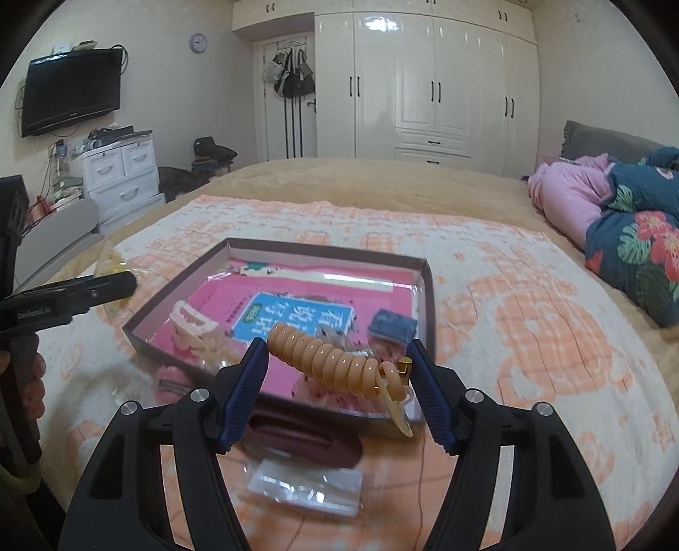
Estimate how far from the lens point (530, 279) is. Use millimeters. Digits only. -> 337
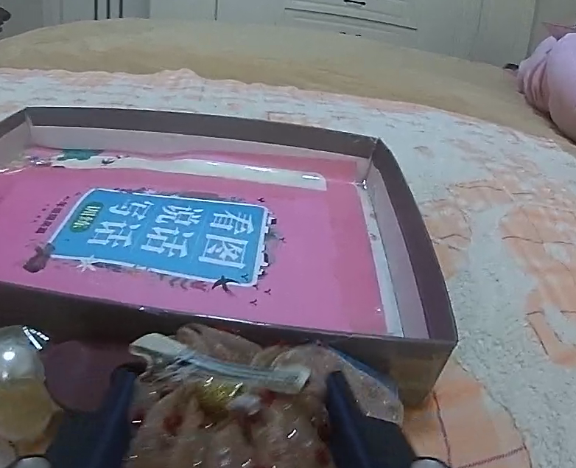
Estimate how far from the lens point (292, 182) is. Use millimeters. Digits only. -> 339
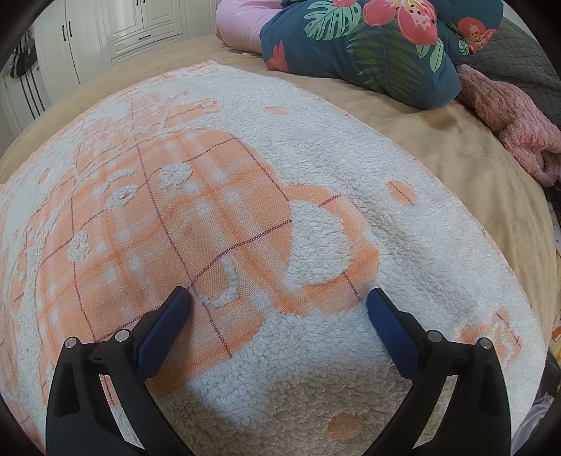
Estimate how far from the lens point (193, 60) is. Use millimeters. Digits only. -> 385
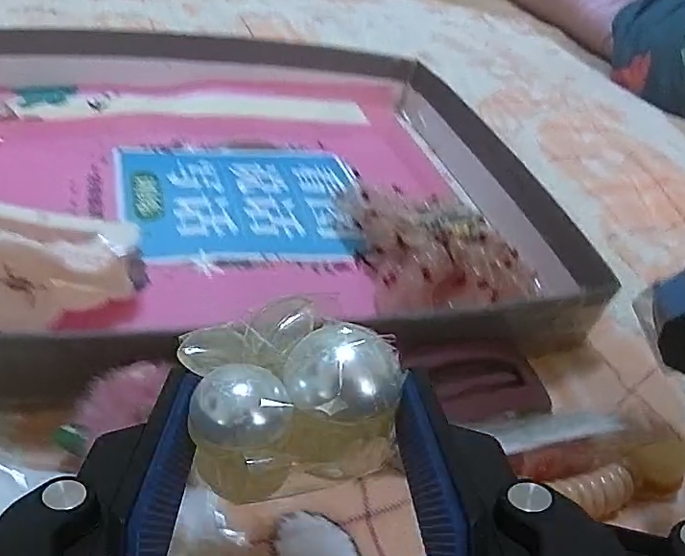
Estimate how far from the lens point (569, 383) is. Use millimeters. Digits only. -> 246
